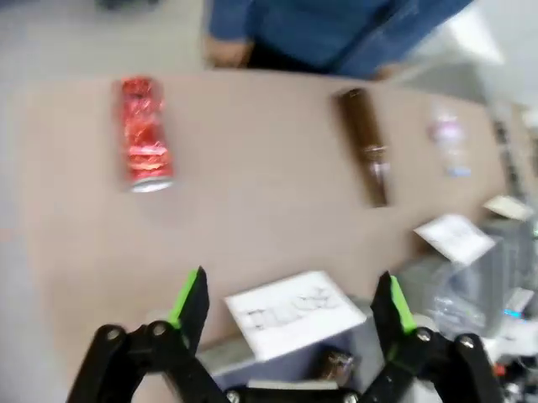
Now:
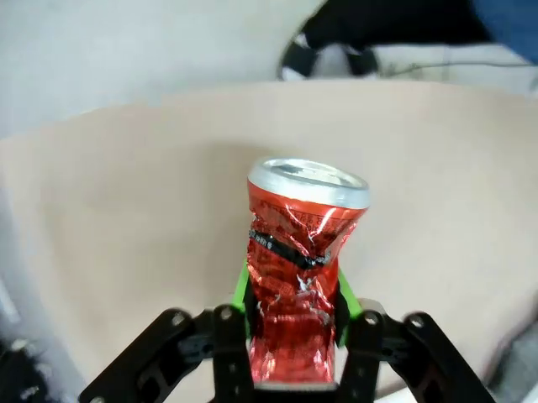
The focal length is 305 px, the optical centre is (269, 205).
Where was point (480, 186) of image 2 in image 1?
[287, 126]
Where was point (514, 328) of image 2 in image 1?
[397, 265]
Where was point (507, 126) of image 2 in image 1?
[304, 92]
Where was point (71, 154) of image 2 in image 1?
[58, 98]
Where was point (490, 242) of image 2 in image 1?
[314, 167]
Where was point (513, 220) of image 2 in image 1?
[334, 155]
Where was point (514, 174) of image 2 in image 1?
[321, 122]
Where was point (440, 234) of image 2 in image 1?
[260, 152]
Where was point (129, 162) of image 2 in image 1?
[84, 102]
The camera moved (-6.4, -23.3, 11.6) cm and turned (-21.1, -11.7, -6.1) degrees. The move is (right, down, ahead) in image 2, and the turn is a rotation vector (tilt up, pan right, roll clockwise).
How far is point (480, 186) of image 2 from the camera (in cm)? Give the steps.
In image 1: (287, 126)
Lens distortion: too large to triangulate
Depth by eye ~ 22.9 cm
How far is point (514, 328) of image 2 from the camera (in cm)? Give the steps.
In image 1: (397, 265)
Lens distortion: too large to triangulate
Depth by eye ~ 33.3 cm
